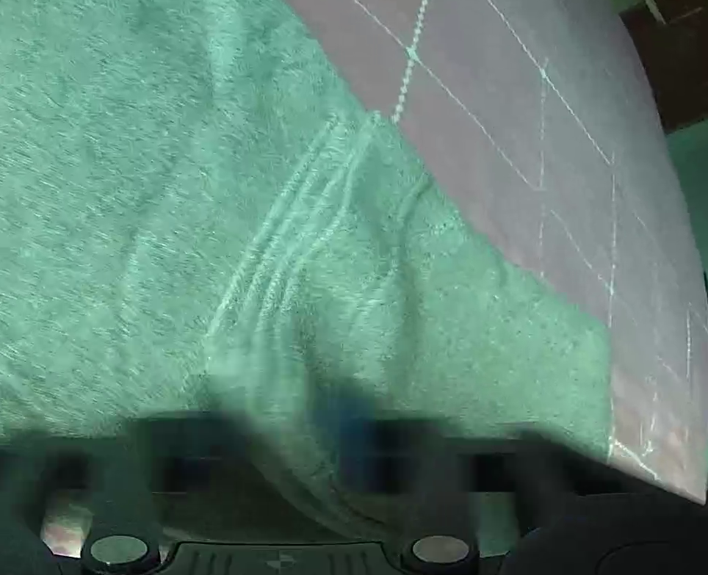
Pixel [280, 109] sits 7.2 inches from the camera.
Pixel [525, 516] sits 2.8 inches from the camera.
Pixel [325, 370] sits 6.4 inches from the camera.
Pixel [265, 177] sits 6.7 inches from the camera.
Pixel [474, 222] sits 11.0 inches from the camera.
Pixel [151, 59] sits 5.7 inches from the camera.
